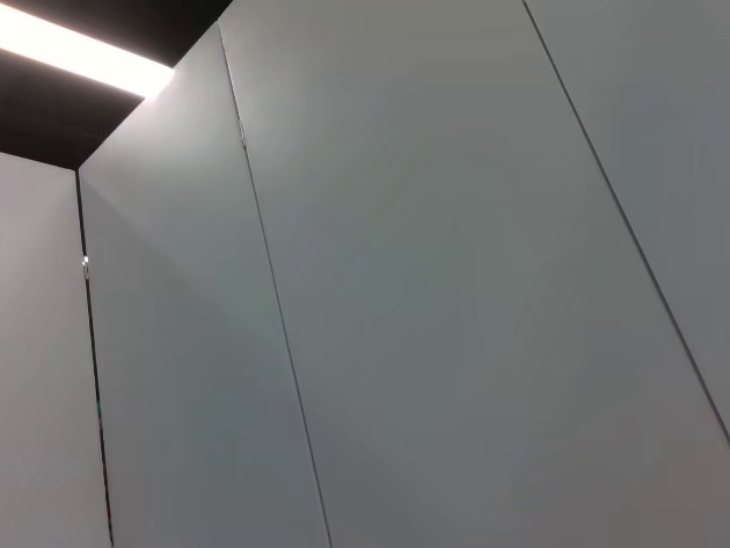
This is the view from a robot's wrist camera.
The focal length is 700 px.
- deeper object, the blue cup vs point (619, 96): Blue cup not visible.
- ceiling light visible: Y.
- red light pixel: Not in this picture.
